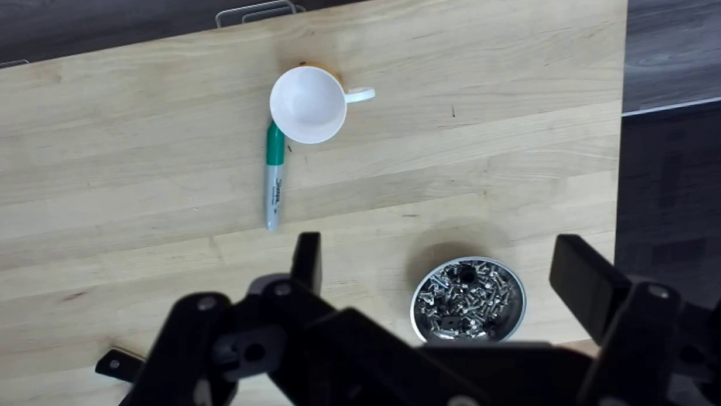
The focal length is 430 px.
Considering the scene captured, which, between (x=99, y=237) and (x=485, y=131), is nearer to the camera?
(x=485, y=131)

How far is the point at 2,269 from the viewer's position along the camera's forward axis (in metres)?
0.55

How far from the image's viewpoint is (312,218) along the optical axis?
0.54 meters

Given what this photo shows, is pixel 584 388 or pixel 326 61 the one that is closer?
pixel 584 388

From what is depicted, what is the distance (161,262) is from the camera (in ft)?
1.83

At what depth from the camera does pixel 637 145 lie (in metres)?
1.46

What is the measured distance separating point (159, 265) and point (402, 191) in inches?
12.99

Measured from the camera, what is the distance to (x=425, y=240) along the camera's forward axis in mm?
556

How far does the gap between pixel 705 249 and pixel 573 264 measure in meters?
1.91

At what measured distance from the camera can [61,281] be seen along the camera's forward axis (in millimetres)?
562

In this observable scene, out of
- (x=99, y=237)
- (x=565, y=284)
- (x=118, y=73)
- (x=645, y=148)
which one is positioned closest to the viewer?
(x=565, y=284)

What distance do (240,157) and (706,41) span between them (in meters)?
1.54

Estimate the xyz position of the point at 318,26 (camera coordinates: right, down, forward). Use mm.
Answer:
(-45, -188, 460)

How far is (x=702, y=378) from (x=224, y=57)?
473 mm

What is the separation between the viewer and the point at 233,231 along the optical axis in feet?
1.78

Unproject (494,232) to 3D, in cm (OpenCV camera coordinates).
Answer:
(17.3, 3.9, 55.5)

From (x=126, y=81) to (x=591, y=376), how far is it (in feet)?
1.72

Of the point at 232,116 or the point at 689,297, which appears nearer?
the point at 232,116

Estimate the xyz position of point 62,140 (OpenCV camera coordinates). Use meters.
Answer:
(-0.345, -0.072, 0.495)

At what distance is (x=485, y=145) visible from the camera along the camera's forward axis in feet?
1.68

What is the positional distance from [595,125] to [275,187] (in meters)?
0.38

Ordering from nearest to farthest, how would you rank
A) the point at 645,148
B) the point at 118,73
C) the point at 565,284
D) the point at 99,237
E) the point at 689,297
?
1. the point at 565,284
2. the point at 118,73
3. the point at 99,237
4. the point at 645,148
5. the point at 689,297

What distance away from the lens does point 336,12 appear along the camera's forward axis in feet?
1.50
